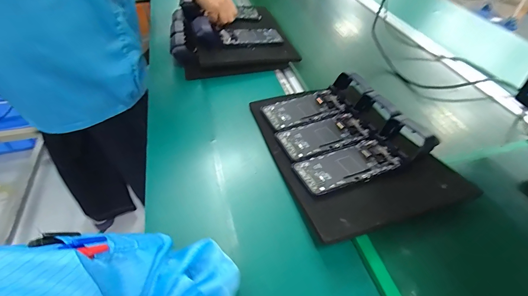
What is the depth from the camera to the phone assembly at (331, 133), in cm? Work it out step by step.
Edge pixels: (284, 149), (370, 124)
Real size across the view ≈ 16.2 cm
Size in the image = √((370 − 284)² + (149 − 124)²) = 90 px
Focal length ≈ 290 px
Depth = focal length × real size / size in the image = 290 × 16.2 / 90 = 52.2 cm
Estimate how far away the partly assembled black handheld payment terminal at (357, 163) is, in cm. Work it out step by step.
Edge pixels: (303, 183), (401, 150)
Real size across the view ≈ 16.3 cm
Size in the image = √((401 − 303)² + (183 − 150)²) = 103 px
Depth = focal length × real size / size in the image = 290 × 16.3 / 103 = 45.9 cm
